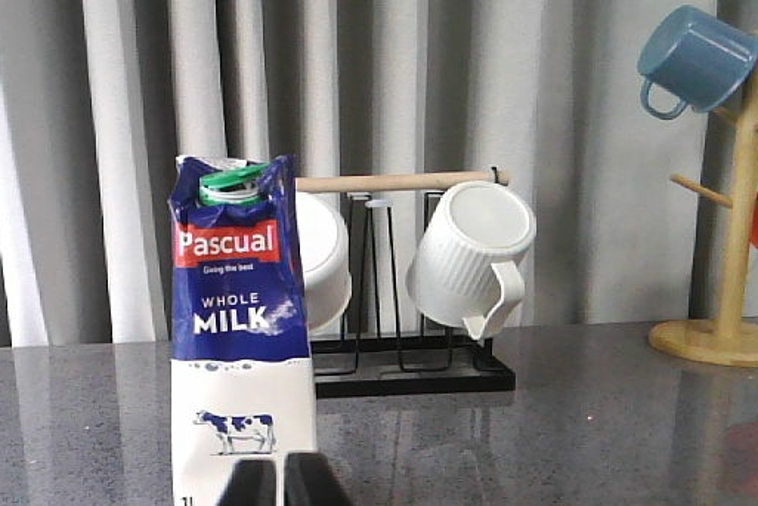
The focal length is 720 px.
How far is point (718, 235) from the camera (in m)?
0.80
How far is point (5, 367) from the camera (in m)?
0.70
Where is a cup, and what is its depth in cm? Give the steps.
Location: (464, 280)
Edge pixels: (445, 324), (509, 189)
Apparent span = sqrt((509 - 445)^2 + (324 - 189)^2) = 149 px
Actual span ≈ 11.7 cm
Depth = focal length * actual span / apparent span = 720 * 11.7 / 149 = 56.5 cm
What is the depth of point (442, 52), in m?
0.74
